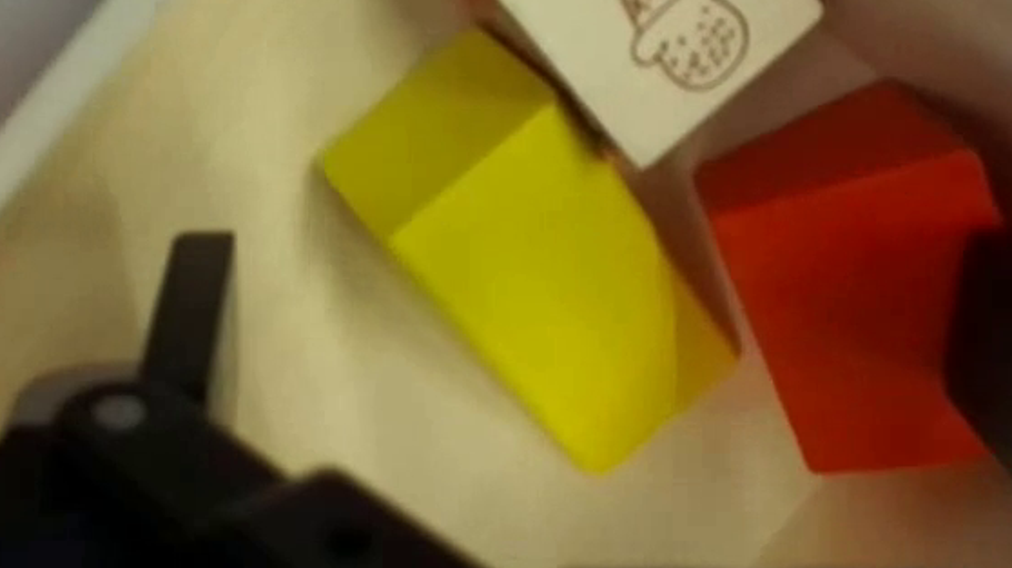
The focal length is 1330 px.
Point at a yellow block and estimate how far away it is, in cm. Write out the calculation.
Pixel: (530, 256)
Edges: (395, 85), (679, 410)
Span in pixels = √((679 - 395)² + (410 - 85)²) = 432 px
Actual span ≈ 5.5 cm
Depth = focal length · actual span / span in pixels = 1330 · 5.5 / 432 = 16.9 cm
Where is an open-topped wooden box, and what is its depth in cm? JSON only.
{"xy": [276, 11], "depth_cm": 17.7}
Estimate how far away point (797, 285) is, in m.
0.163
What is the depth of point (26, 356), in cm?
18.0
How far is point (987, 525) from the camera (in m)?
0.172
